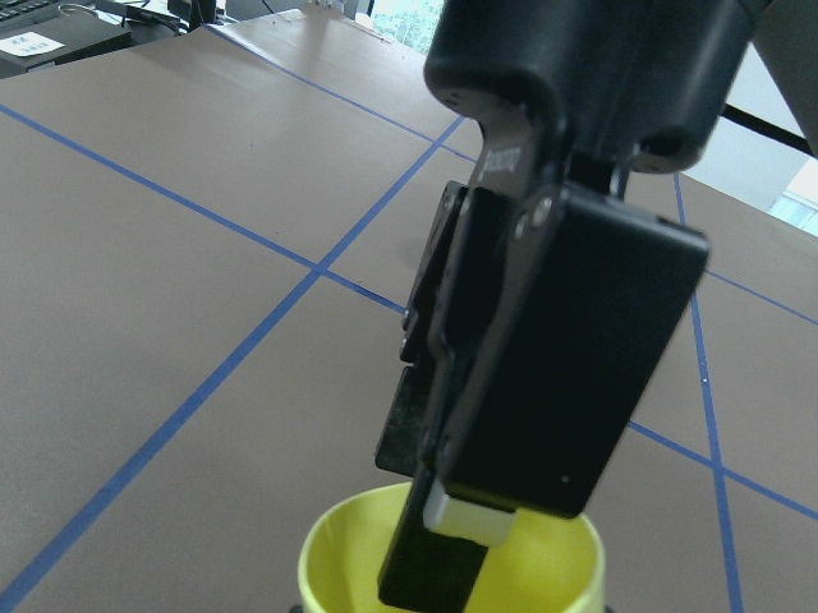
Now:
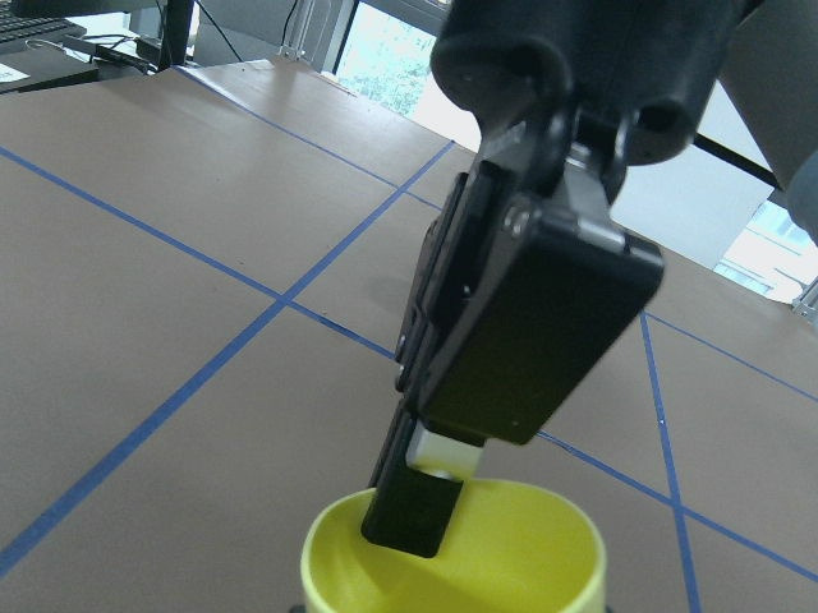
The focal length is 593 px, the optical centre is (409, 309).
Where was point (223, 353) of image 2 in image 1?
[260, 327]
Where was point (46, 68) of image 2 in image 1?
[80, 35]
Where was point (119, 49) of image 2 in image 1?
[150, 7]
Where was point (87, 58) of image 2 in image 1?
[119, 19]
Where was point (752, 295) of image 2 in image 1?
[806, 237]
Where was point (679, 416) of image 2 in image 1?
[723, 374]
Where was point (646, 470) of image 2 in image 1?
[685, 432]
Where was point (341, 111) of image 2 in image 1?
[375, 60]
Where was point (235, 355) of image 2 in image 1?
[273, 329]
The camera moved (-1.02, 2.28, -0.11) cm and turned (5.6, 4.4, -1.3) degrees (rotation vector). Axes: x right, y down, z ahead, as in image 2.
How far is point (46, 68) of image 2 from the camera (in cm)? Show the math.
Match in image 1: (80, 35)
Lens distortion: small
Without the rotation = (80, 35) rotated by (-5.6, -4.4, 1.3) degrees = (39, 84)
Shift in y = 84 − 68 = 16 px
Pixels from centre = 84 − 309 = -225 px
Depth = (focal length × move down − pixels from centre × move ahead) / shift = (593 × 2.28 − (-225) × (-0.11)) / 16 = (1352.04 − 24.75) / 16 = 1327.29 / 16 = 83.0 cm
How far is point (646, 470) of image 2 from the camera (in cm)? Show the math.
Match in image 1: (685, 432)
Lens distortion: small
Without the rotation = (685, 432) rotated by (-5.6, -4.4, 1.3) degrees = (634, 495)
Shift in y = 495 − 470 = 25 px
Pixels from centre = 495 − 309 = 186 px
Depth = (focal length × move down − pixels from centre × move ahead) / shift = (593 × 2.28 − 186 × (-0.11)) / 25 = (1352.04 − (-20.46)) / 25 = 1372.5 / 25 = 54.9 cm
